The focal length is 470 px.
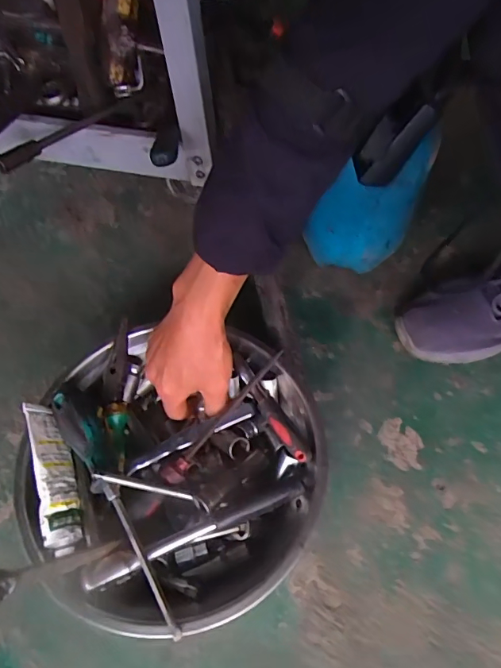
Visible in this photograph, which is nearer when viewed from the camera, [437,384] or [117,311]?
[437,384]

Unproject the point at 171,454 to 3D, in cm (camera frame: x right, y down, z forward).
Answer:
(-7.5, 11.4, 44.0)

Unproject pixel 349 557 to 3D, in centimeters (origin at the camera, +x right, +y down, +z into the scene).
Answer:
(9.3, 21.0, 43.7)

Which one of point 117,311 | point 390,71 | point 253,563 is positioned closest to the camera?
point 390,71

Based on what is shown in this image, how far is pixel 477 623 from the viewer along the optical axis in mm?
407

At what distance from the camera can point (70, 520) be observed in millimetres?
387

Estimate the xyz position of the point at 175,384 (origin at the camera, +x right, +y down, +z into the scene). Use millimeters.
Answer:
(-65, 45, 407)

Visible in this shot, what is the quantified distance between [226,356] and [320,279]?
239mm

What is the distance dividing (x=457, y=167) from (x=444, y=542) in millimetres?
504

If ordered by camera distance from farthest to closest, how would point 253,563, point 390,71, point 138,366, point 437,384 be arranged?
point 437,384, point 138,366, point 253,563, point 390,71

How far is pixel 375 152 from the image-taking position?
0.33 m

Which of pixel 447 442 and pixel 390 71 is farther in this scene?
pixel 447 442

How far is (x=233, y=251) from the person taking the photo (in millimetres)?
343

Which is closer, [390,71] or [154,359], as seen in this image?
[390,71]

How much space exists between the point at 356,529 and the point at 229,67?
0.54 metres

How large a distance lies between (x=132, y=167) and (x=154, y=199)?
4.29 inches

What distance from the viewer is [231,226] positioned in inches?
13.01

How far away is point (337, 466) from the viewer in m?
0.47

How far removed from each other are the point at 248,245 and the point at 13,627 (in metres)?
0.41

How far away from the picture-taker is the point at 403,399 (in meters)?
0.51

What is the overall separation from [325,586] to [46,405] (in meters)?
0.31

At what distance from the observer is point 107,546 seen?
378mm

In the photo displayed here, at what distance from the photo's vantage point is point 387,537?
44.4cm
